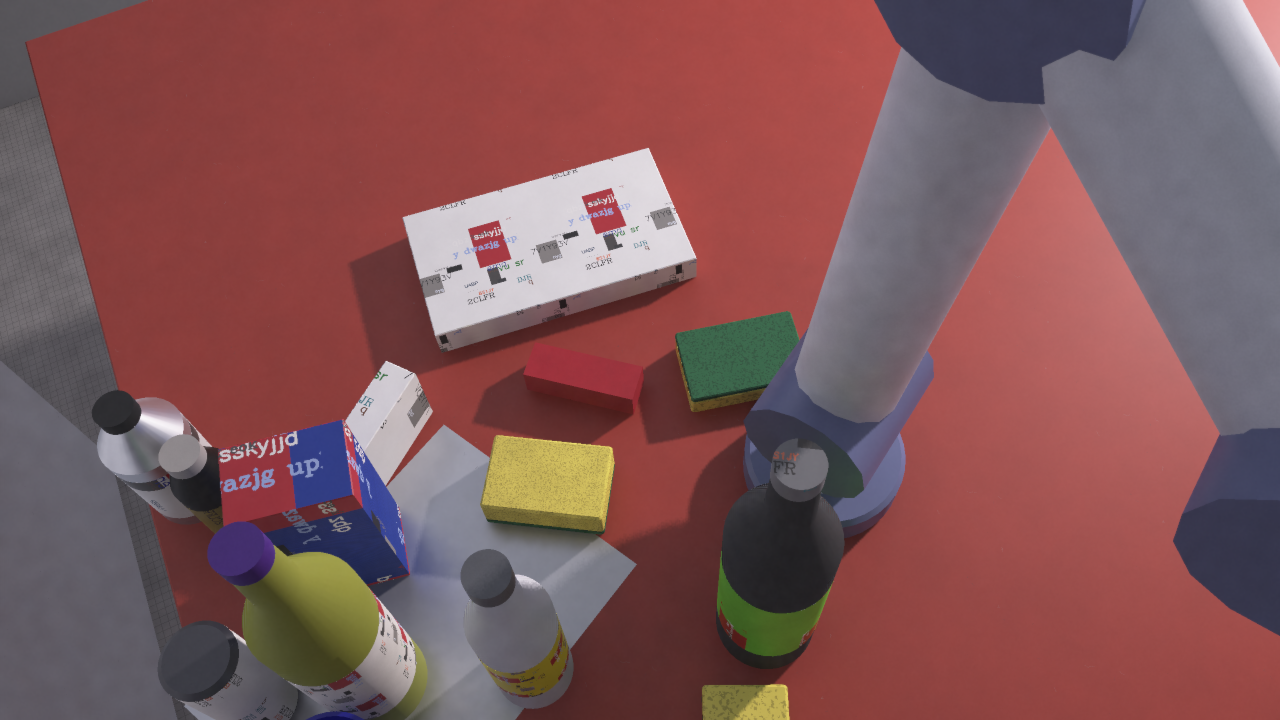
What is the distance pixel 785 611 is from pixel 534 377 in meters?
0.33

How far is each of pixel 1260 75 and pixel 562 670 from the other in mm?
586

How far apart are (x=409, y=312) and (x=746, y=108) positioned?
397 millimetres

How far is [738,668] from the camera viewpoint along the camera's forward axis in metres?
0.83

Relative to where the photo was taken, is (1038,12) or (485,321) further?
(485,321)

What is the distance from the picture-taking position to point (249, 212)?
3.468 ft

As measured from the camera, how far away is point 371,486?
796 mm

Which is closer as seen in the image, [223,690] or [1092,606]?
[223,690]

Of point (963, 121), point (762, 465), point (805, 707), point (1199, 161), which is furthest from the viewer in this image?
point (762, 465)

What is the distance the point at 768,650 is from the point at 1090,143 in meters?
0.48

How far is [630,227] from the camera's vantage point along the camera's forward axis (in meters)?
0.99

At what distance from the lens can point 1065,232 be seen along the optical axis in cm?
101.0

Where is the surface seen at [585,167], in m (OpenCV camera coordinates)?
(-0.052, -0.183, 1.029)

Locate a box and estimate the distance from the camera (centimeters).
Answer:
[547,249], 98.4 centimeters

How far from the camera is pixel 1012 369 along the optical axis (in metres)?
0.94

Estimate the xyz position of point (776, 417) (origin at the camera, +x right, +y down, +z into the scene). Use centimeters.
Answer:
(9.5, 4.0, 75.1)

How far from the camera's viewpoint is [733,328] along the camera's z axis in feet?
3.09

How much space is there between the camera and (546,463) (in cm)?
87.6
